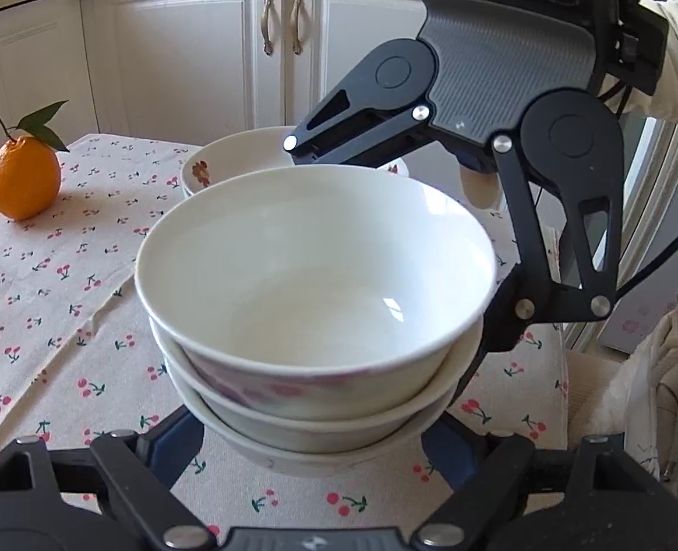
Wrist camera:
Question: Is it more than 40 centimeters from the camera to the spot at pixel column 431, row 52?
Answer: No

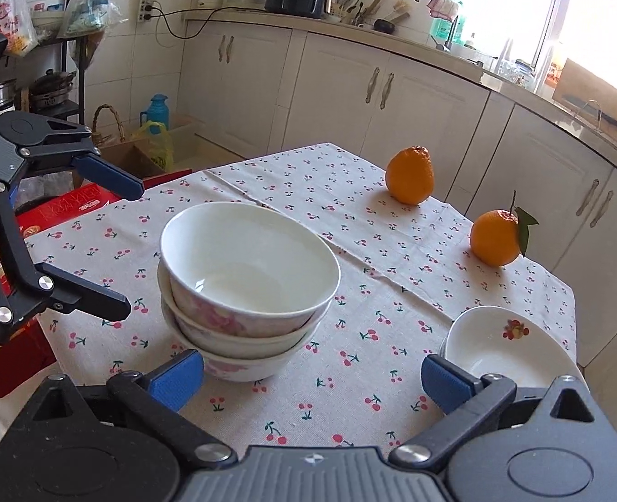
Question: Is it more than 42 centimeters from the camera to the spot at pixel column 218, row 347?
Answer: No

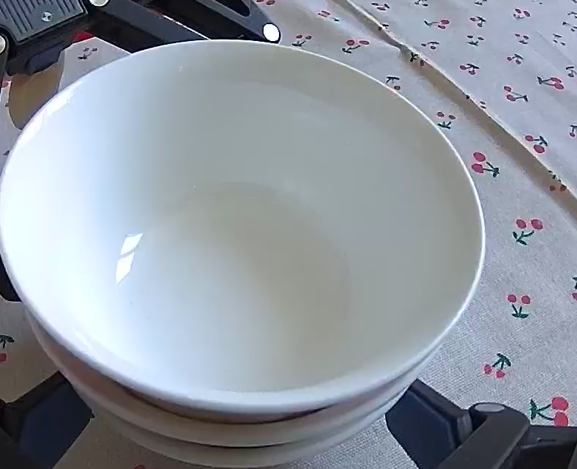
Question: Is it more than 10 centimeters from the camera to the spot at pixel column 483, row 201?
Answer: Yes

